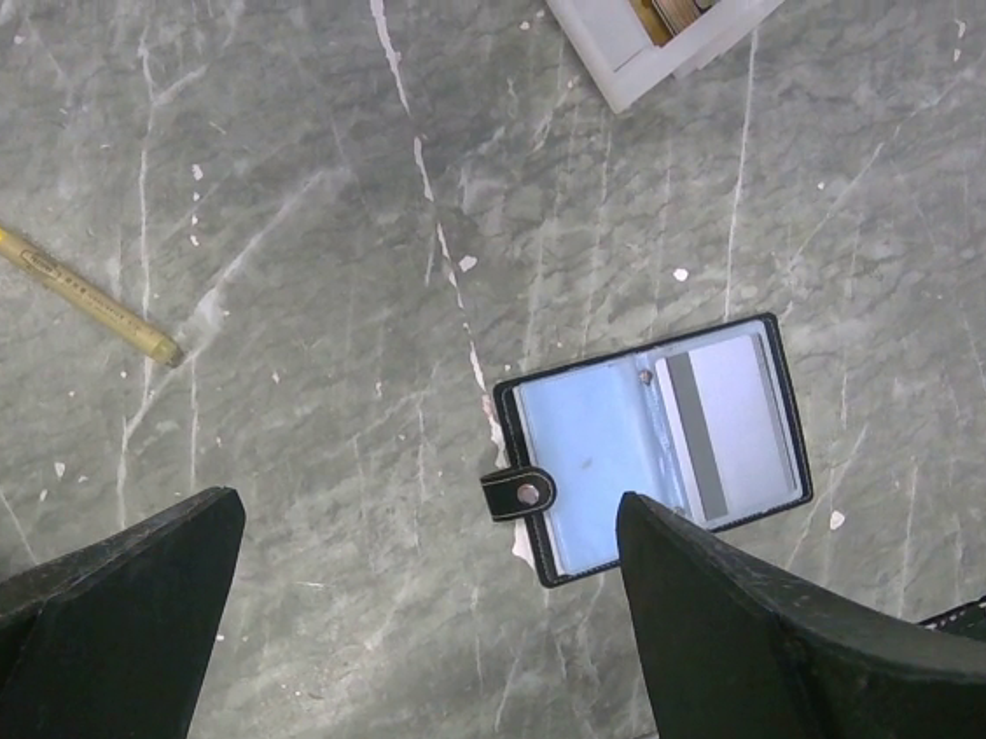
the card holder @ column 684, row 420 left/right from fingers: 0.11 metres right
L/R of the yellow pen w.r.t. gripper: Left
